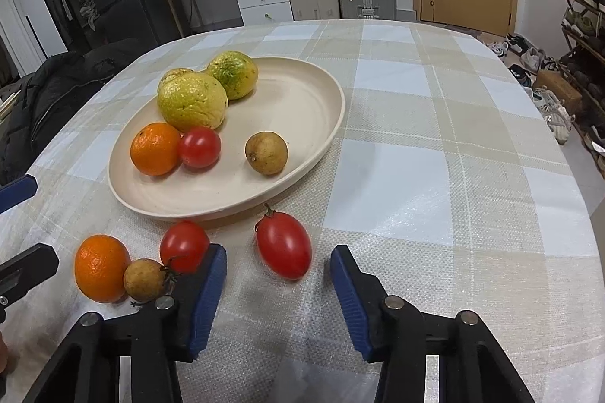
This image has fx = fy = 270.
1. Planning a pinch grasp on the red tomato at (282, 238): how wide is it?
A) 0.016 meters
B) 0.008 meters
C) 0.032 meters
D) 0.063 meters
C) 0.032 meters
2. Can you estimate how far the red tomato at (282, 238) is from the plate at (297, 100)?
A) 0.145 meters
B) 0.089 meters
A) 0.145 meters
